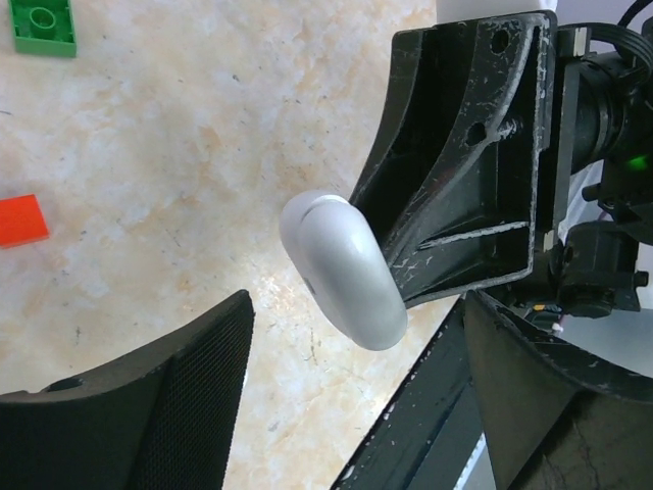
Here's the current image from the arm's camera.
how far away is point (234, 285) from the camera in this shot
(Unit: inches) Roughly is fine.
From the viewpoint of this photo, point (234, 285) is 14 inches away.

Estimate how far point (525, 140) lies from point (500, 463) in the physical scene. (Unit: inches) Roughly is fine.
Measured point to point, point (500, 463) and point (525, 140) are 4 inches apart.

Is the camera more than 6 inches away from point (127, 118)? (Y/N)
Y

